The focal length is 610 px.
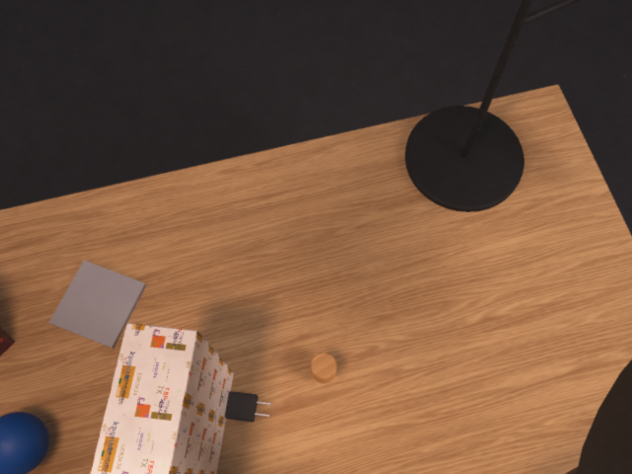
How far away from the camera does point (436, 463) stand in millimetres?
675

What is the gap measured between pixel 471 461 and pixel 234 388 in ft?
0.915

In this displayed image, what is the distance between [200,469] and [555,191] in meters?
0.551

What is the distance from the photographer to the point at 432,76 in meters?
1.783

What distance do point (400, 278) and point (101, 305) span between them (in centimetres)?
36.5

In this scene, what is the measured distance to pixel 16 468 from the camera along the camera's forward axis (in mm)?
636

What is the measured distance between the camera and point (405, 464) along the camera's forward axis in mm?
675

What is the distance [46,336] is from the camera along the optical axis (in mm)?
740

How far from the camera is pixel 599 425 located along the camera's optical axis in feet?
0.868

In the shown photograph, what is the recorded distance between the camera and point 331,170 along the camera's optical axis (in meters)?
0.816

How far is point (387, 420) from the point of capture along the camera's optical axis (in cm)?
69.3

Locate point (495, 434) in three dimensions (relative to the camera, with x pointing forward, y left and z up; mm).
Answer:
(685, -202, -222)

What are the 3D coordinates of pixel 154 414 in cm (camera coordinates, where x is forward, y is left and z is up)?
(49.9, 13.0, -14.3)

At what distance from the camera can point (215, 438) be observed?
25.64 inches

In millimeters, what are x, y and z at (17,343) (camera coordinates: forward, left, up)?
(737, 354, -126)
